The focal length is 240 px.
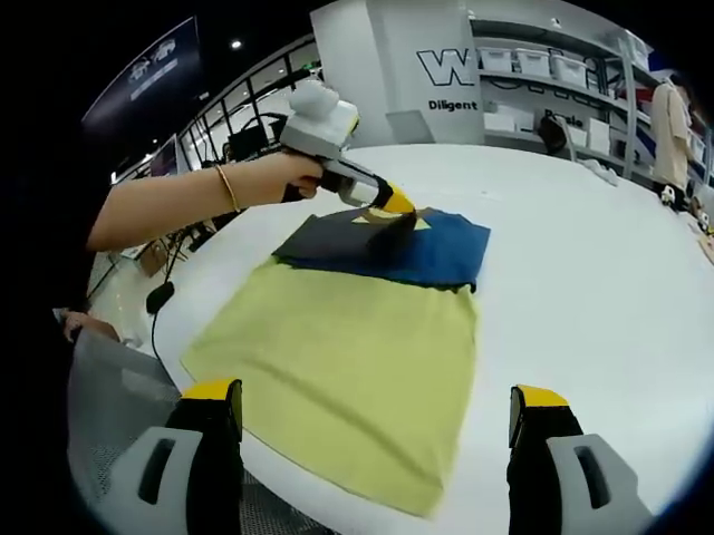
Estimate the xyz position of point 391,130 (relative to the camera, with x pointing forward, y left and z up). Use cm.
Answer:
(214.3, -22.6, 157.8)

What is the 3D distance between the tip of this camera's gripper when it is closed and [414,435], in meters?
0.080

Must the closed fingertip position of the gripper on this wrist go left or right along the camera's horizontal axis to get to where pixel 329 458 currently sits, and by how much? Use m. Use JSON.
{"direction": "left", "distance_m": 0.044}

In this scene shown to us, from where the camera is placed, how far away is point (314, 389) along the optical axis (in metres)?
0.205

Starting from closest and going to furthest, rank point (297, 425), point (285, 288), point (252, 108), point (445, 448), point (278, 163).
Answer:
point (445, 448)
point (297, 425)
point (278, 163)
point (285, 288)
point (252, 108)

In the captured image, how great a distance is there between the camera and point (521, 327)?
208mm

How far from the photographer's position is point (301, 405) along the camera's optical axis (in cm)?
19.4

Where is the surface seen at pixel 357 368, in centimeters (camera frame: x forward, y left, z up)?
(21.7, 1.2, -8.7)

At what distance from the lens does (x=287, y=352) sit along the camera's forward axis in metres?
0.244

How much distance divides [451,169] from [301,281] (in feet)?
1.763

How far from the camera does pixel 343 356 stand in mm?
230

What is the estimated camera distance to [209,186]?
0.581 ft

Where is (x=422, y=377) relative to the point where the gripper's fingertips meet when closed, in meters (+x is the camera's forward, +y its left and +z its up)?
(0.069, -0.036, -0.034)

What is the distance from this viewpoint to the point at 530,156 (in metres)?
0.682

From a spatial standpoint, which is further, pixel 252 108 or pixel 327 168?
pixel 252 108

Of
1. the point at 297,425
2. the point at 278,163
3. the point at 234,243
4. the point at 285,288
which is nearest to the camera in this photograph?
the point at 297,425

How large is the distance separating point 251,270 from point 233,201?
0.720 feet

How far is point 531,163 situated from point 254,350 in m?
0.940

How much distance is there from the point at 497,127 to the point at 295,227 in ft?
6.354

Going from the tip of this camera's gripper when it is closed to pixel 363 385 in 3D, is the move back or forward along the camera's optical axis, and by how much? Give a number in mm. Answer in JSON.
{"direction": "forward", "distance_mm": 74}

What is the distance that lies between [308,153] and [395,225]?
0.221m

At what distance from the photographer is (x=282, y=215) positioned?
1.856 ft

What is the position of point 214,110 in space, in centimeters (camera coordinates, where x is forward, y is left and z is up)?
(336.9, 346.5, 376.7)

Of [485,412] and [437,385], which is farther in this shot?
[437,385]

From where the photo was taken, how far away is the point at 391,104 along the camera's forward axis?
1998 mm

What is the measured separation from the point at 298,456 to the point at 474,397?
6.37 inches

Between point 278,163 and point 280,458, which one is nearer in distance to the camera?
point 280,458
